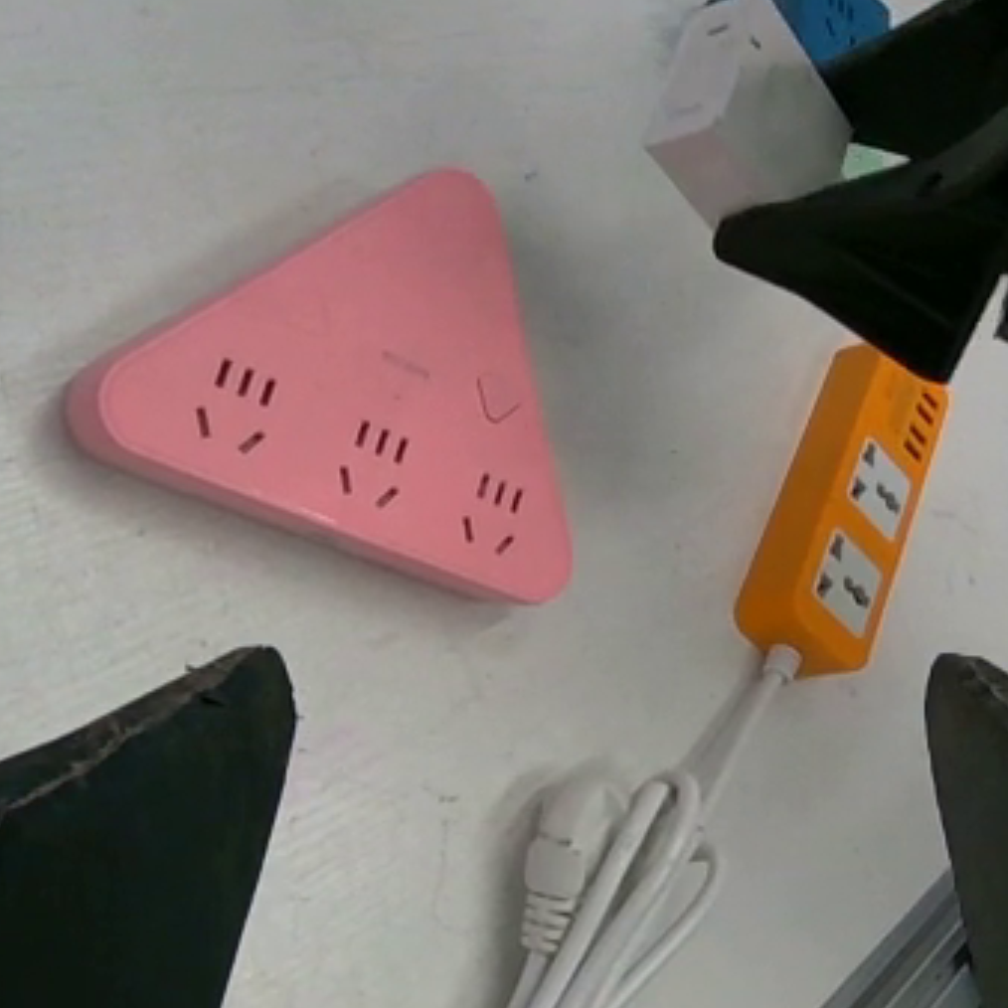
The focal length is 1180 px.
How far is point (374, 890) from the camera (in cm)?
34.6
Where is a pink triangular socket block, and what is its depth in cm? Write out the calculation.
Position in the image: (347, 401)
Edges: (118, 465), (532, 377)
Apparent size = √((532 − 118)² + (465 − 377)²) = 423 px
True size ≈ 12.3 cm
Distance from the camera = focal length × true size ÷ apparent size = 1180 × 12.3 ÷ 423 = 34.3 cm
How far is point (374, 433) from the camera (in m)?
0.332
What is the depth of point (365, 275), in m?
0.329
